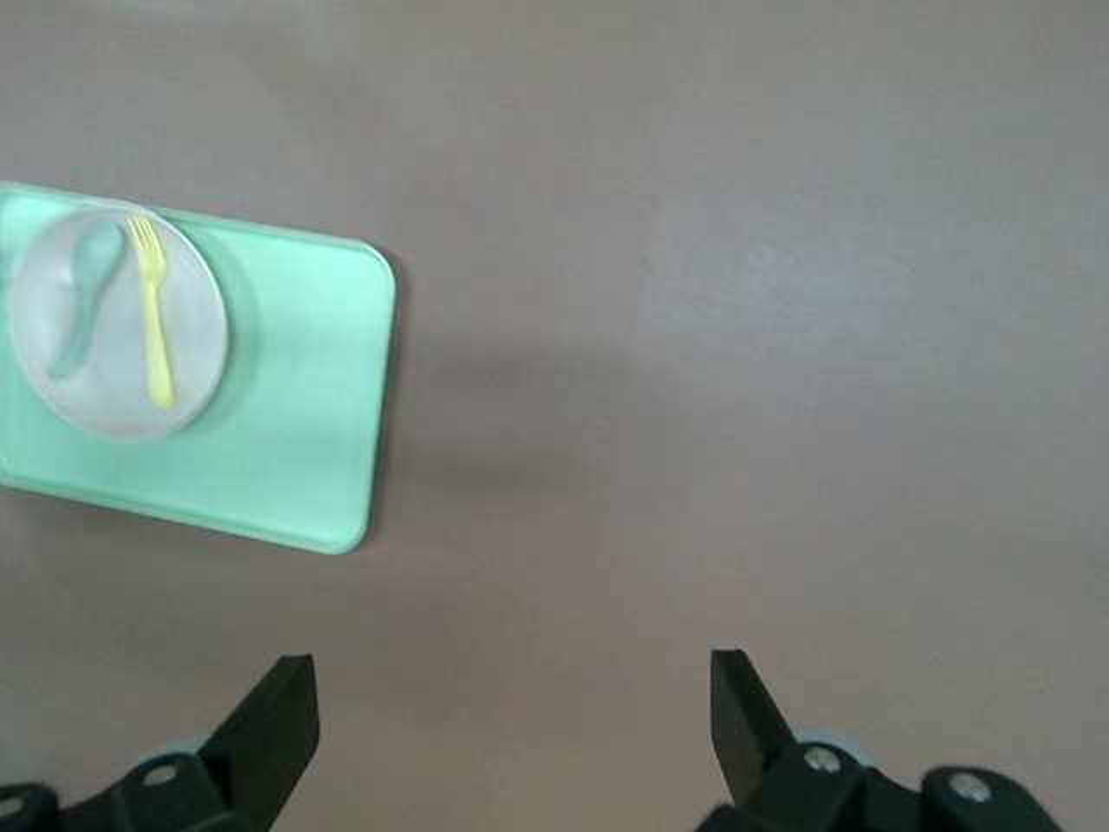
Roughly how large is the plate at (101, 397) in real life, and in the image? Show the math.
True span ≈ 19.5 cm
Edges: (64, 215), (172, 431)
Span in pixels = √((172 - 64)² + (431 - 215)²) = 241 px
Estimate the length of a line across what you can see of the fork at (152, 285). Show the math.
True span ≈ 15.8 cm
Edges: (145, 217), (166, 405)
Span in pixels = √((166 - 145)² + (405 - 217)²) = 189 px
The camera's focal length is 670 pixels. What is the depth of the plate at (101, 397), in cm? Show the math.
Distance = focal length · true span / span in pixels = 670 · 19.5 / 241 = 54.2 cm
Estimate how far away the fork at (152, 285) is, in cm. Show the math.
Distance = focal length · true span / span in pixels = 670 · 15.8 / 189 = 56.0 cm
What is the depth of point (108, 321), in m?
0.579
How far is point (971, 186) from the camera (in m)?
0.486
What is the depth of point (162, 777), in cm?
10.2
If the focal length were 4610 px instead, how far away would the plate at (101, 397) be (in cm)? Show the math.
Distance = focal length · true span / span in pixels = 4610 · 19.5 / 241 = 373.0 cm
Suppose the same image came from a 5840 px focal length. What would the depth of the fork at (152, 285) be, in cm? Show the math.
Distance = focal length · true span / span in pixels = 5840 · 15.8 / 189 = 488.2 cm
